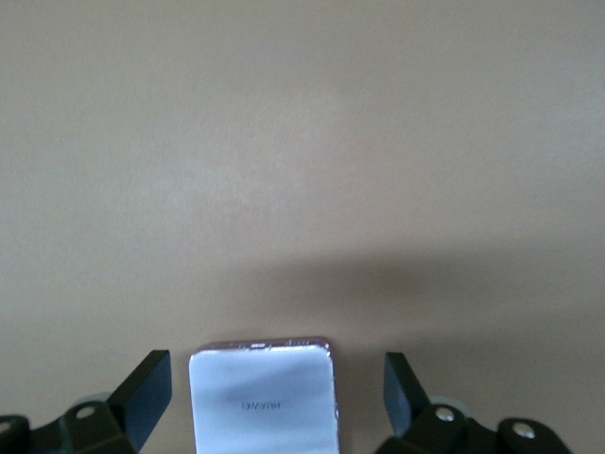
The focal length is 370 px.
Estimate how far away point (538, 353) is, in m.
0.198
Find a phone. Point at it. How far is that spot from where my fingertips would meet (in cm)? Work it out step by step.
Where the fingertips would meet: pixel (280, 361), depth: about 16.4 cm
Phone: pixel (263, 394), depth: about 18.7 cm
Forward = object depth - fingertip depth = 18.7 - 16.4 = 2.3 cm
Right of the fingertips: about -1.0 cm
Down from the fingertips: about 2.5 cm
Distance = sqrt(forward^2 + right^2 + down^2) = sqrt(2.3^2 + (-1.0)^2 + 2.5^2) = 3.5 cm
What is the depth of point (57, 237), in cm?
20.8
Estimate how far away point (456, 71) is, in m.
0.199
